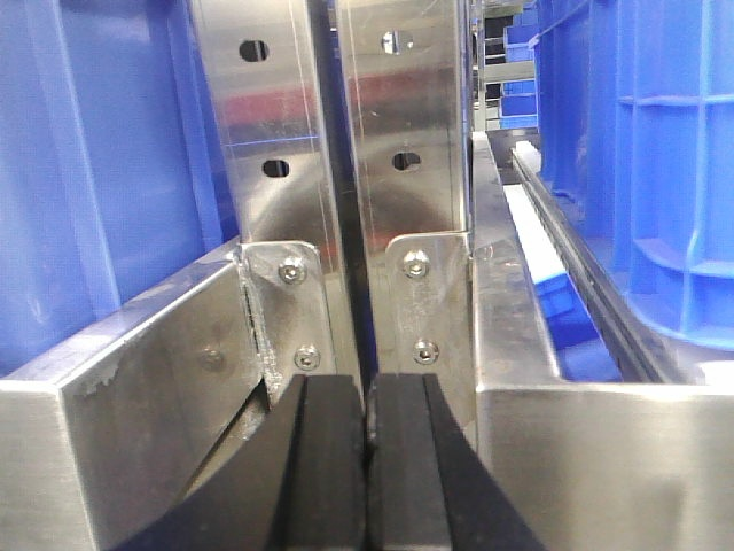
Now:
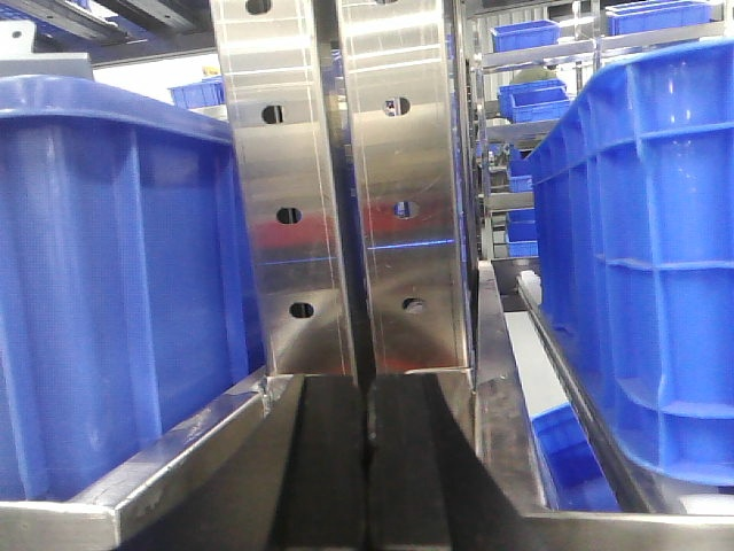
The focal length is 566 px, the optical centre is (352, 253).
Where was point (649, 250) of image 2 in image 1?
[696, 82]
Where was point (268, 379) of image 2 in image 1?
[243, 247]
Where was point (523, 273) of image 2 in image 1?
[518, 144]
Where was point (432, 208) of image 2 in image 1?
[429, 39]
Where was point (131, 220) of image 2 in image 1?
[53, 51]
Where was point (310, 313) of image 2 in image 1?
[286, 172]
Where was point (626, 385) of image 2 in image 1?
[645, 245]
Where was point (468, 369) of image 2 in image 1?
[465, 232]
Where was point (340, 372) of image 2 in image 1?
[322, 239]
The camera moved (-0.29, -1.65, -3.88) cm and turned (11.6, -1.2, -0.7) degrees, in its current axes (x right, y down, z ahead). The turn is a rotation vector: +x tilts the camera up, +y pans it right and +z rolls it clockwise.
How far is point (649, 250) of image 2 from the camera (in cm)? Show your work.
In image 1: (696, 82)
Lens distortion: small
With the camera's turn undone = (696, 82) rotated by (-11.6, 1.2, 0.7) degrees = (700, 204)
Parallax in x = 700 - 649 = 51 px
Pixels from centre = 700 - 352 = 348 px
Depth = (focal length * move right - pixels from centre * move ahead) / parallax = (566 * (-0.29) - 348 * (-3.88)) / 51 = (-164.14 - (-1350.24)) / 51 = 1186.1 / 51 = 23.3 cm
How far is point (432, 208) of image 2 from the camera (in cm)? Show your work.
In image 1: (429, 39)
Lens distortion: small
With the camera's turn undone = (429, 39) rotated by (-11.6, 1.2, 0.7) degrees = (439, 163)
Parallax in y = 163 - 208 = -45 px
Pixels from centre = 163 - 253 = -90 px
Depth = (focal length * move down - pixels from centre * move ahead) / parallax = (566 * (-1.65) - (-90) * (-3.88)) / (-45) = (-933.9 - 349.2) / (-45) = -1283.1 / (-45) = 28.5 cm
